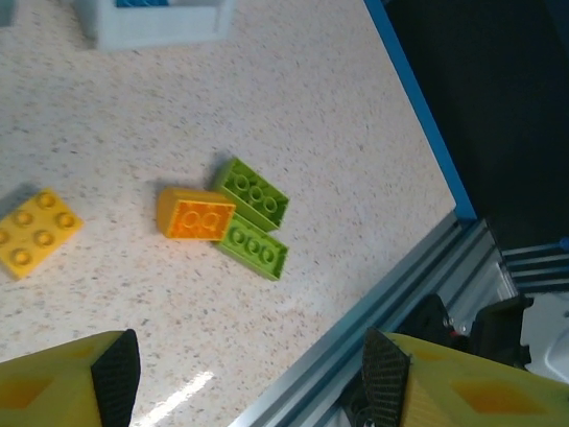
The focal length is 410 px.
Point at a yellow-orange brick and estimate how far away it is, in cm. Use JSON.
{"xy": [30, 230], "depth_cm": 23.2}
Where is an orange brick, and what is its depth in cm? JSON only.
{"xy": [196, 214], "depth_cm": 28.9}
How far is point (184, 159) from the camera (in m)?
0.329
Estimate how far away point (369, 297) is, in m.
0.422
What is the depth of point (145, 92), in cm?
32.3
